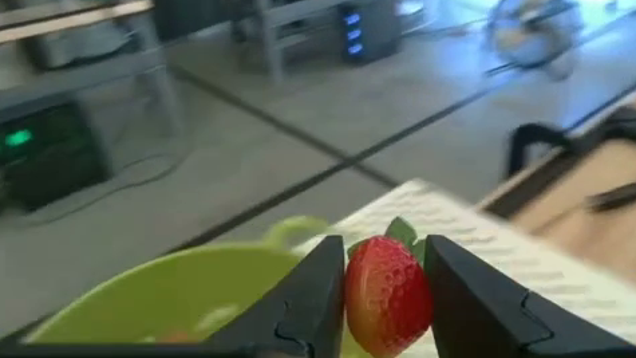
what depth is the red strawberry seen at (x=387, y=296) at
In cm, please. 9cm
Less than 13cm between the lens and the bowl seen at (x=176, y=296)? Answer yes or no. No
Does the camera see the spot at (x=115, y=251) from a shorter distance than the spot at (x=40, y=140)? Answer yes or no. Yes
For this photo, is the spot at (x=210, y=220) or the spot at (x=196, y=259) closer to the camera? The spot at (x=196, y=259)
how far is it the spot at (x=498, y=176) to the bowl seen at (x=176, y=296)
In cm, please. 212cm
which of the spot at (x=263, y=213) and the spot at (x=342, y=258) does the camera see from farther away The spot at (x=263, y=213)
